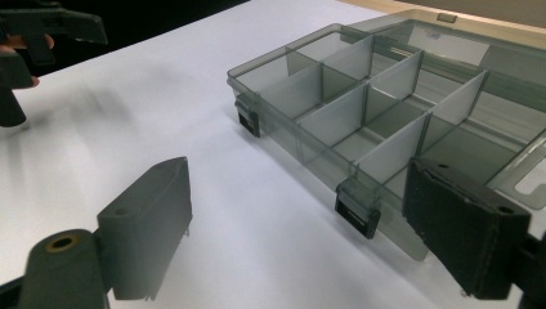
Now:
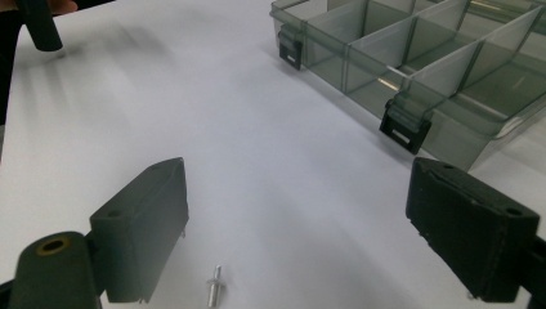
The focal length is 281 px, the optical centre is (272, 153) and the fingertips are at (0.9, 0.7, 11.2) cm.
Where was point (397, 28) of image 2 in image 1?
[348, 98]
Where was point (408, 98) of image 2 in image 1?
[356, 186]
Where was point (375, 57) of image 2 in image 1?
[325, 134]
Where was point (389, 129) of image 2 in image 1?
[344, 210]
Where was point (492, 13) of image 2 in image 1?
[444, 71]
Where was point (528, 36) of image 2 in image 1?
[479, 96]
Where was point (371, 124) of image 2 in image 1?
[328, 200]
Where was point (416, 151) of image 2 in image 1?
[371, 235]
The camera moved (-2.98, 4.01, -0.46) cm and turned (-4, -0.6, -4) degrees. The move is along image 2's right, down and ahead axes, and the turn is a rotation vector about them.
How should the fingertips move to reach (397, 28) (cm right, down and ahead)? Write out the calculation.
Same point in image 1: (348, 98)
Lens distortion: small
Without the rotation = (348, 98) rotated by (4, 0.6, 4) degrees = (357, 83)
Shift in y = 83 - 28 = 55 px
Pixels from centre = 83 - 153 = -70 px
Depth = (focal length · move down - pixels from centre · move ahead) / shift = (281 · 4.01 - (-70) · (-0.46)) / 55 = (1126.81 - 32.2) / 55 = 1094.61 / 55 = 19.9 cm
Right of the camera = (x - centre x) · depth / focal length = (397 - 272) · 19.9 / 281 = 8.9 cm
Down from the camera = (y - centre y) · depth / focal length = (28 - 153) · 19.9 / 281 = -8.9 cm
Offset = (right, down, depth) - fingertips = (8.9, -8.9, 19.9) - (0.9, 0.7, 11.2) = (8.0, -9.6, 8.7) cm
Would the fingertips close on that exact spot? no
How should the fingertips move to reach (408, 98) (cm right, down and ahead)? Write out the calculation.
Same point in image 1: (356, 186)
Lens distortion: small
Without the rotation = (356, 186) rotated by (4, 0.6, 4) degrees = (357, 172)
Shift in y = 172 - 98 = 74 px
Pixels from centre = 172 - 153 = 19 px
Depth = (focal length · move down - pixels from centre · move ahead) / shift = (281 · 4.01 - 19 · (-0.46)) / 74 = (1126.81 - (-8.74)) / 74 = 1135.55 / 74 = 15.3 cm
Right of the camera = (x - centre x) · depth / focal length = (408 - 272) · 15.3 / 281 = 7.4 cm
Down from the camera = (y - centre y) · depth / focal length = (98 - 153) · 15.3 / 281 = -3.0 cm
Offset = (right, down, depth) - fingertips = (7.4, -3.0, 15.3) - (0.9, 0.7, 11.2) = (6.5, -3.7, 4.1) cm
Would the fingertips close on that exact spot? no
